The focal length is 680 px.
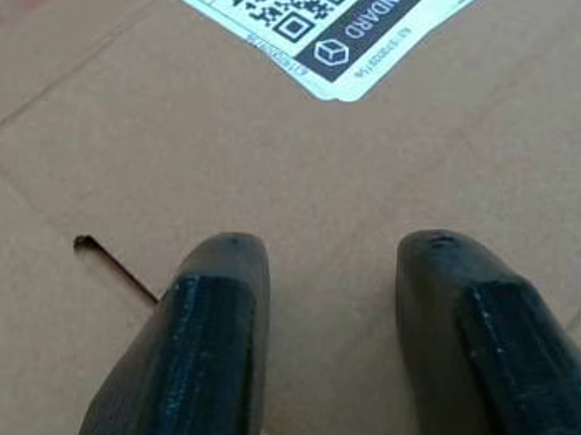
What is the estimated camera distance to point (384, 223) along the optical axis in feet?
0.385

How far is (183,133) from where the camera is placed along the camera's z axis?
0.426ft

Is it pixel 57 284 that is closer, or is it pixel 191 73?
pixel 57 284

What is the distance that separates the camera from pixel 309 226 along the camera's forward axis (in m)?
0.118

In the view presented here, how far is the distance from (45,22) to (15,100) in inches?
0.96

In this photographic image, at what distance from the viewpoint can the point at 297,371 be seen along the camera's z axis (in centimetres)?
10.2

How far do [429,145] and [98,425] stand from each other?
0.268 ft

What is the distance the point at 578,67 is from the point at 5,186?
11.3 cm

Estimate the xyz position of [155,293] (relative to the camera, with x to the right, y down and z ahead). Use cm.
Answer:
(-2.3, 1.2, 11.2)

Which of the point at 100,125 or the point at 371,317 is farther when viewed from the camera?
the point at 100,125

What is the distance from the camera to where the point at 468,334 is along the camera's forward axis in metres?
0.068

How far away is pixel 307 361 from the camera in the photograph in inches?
4.05

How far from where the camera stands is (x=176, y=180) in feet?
0.407

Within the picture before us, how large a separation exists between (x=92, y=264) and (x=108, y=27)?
0.061m

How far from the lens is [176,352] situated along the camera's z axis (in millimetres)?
65

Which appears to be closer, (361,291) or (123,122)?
(361,291)

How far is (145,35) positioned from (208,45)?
1.5 centimetres

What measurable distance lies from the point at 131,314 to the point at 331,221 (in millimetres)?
37

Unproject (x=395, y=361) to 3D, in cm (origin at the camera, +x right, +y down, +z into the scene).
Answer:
(1.6, 2.2, 10.2)

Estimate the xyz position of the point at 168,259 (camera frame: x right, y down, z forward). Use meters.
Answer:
(-0.021, 0.007, 0.115)

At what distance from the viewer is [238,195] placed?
122mm
